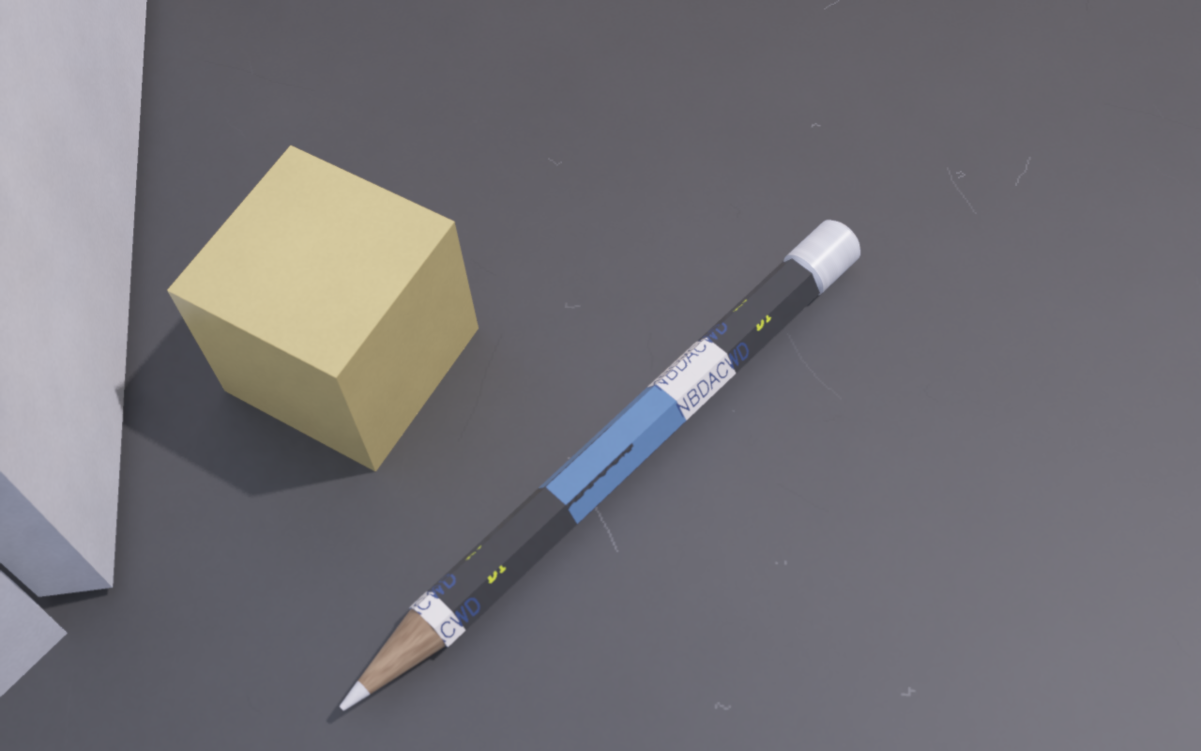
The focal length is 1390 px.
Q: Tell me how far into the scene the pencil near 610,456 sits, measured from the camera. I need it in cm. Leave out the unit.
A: 26.5
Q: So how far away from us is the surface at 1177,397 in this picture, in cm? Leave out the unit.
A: 27.7
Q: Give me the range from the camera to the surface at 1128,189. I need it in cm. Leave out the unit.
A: 30.3
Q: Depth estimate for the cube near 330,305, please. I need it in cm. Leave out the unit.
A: 25.1
